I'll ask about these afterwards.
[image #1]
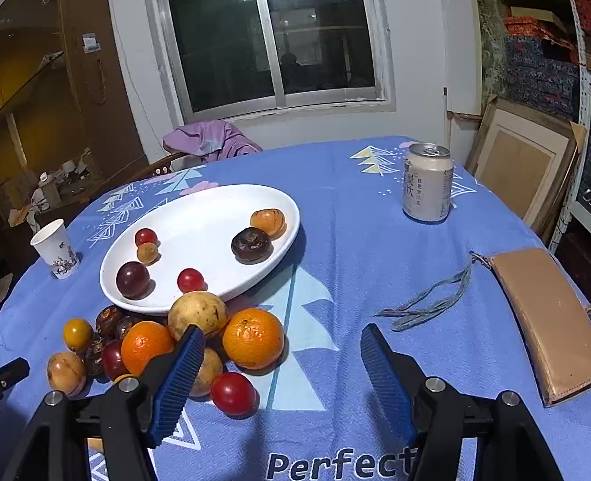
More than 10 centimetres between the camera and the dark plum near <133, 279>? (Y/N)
Y
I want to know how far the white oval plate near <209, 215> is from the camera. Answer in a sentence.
In camera coordinates, the white oval plate near <209, 215> has a depth of 40.4 centimetres.
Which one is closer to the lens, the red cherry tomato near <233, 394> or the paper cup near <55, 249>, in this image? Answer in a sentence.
In this photo, of the red cherry tomato near <233, 394> and the paper cup near <55, 249>, the one closer to the camera is the red cherry tomato.
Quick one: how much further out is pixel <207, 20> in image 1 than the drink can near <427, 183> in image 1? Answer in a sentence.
The depth of pixel <207, 20> in image 1 exceeds that of the drink can near <427, 183> in image 1 by 82.6 centimetres.
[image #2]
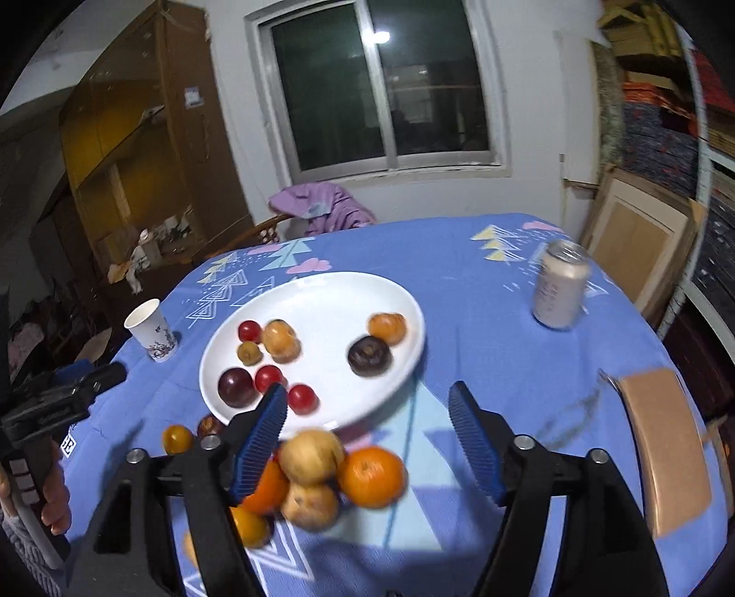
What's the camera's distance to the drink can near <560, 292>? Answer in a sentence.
Seen from the camera, the drink can near <560, 292> lies at a depth of 25.1 centimetres.
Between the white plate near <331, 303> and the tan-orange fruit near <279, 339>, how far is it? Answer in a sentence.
Measured in 3D, the distance from the tan-orange fruit near <279, 339> to the white plate near <331, 303> is 10.3 centimetres.
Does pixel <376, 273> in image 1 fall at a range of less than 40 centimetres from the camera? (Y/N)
Y
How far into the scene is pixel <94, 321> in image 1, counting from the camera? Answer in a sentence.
Looking through the camera, pixel <94, 321> in image 1 is about 26.2 centimetres away.
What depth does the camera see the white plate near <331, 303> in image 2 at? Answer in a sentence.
The white plate near <331, 303> in image 2 appears at a camera distance of 37.9 centimetres.
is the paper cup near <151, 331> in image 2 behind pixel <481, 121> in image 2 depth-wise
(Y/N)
N
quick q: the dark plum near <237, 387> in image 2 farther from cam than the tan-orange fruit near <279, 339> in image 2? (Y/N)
N
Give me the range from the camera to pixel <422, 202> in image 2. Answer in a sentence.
Pixel <422, 202> in image 2 is at a depth of 129.0 centimetres.
